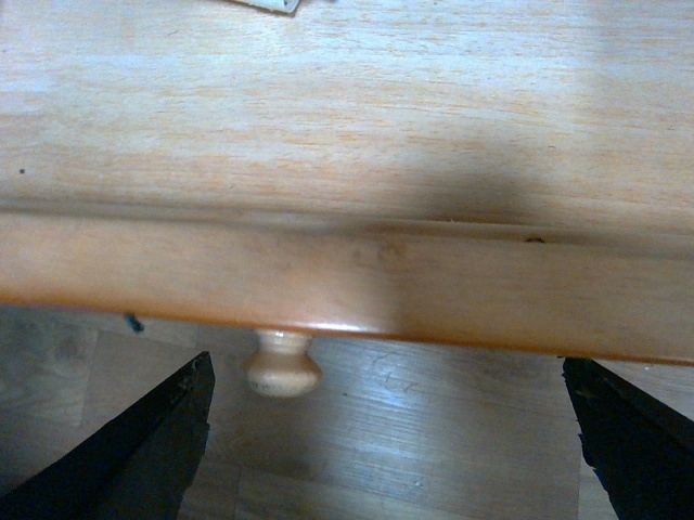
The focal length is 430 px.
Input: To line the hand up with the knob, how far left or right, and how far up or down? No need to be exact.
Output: Left by 1 in / down by 0 in.
